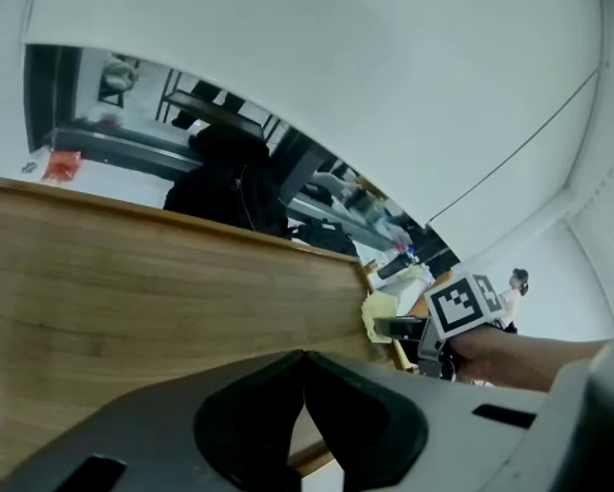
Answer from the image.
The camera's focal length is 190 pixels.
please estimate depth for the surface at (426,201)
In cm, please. 86.0
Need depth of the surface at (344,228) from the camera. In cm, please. 106.4
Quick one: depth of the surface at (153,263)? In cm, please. 16.1
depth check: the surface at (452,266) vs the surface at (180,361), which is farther surface at (452,266)
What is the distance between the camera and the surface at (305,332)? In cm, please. 23.3
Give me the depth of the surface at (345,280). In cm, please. 34.3
